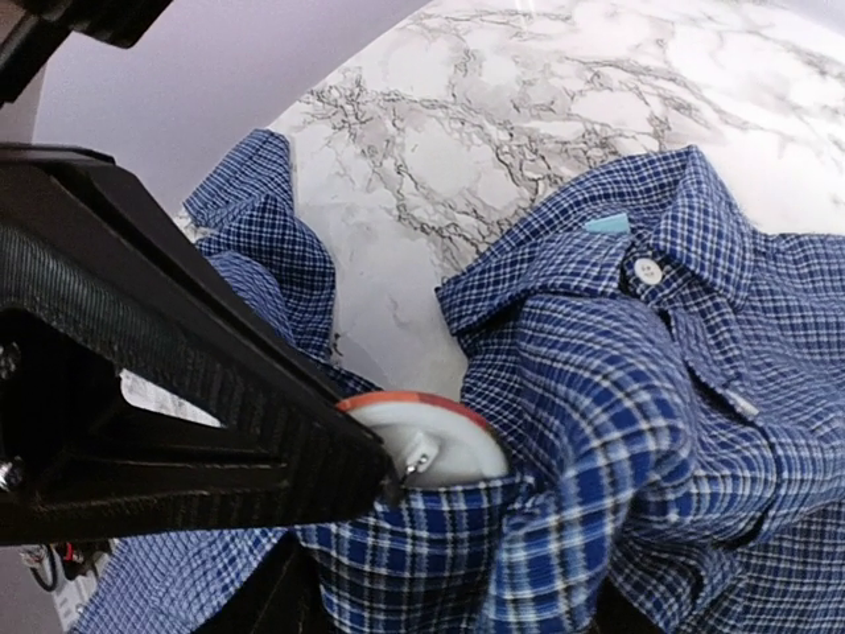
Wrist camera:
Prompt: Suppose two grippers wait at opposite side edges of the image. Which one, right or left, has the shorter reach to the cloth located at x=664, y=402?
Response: right

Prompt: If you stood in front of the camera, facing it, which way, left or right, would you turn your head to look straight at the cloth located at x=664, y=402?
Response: left

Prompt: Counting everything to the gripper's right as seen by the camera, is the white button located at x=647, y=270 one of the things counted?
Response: yes

